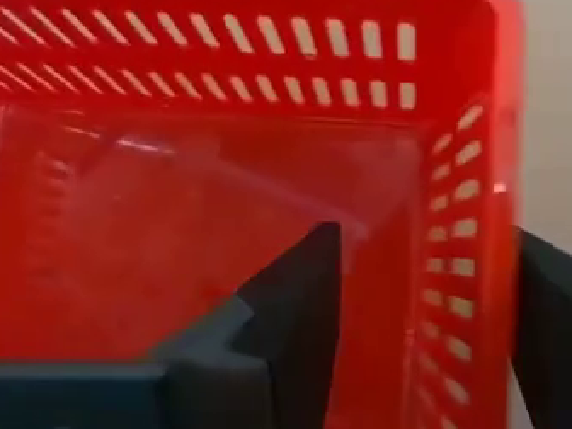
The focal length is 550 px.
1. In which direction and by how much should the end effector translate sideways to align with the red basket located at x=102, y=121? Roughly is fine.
Left 0.08 meters.
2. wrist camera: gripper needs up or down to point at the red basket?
Up.
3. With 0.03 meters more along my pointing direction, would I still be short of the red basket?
Yes.
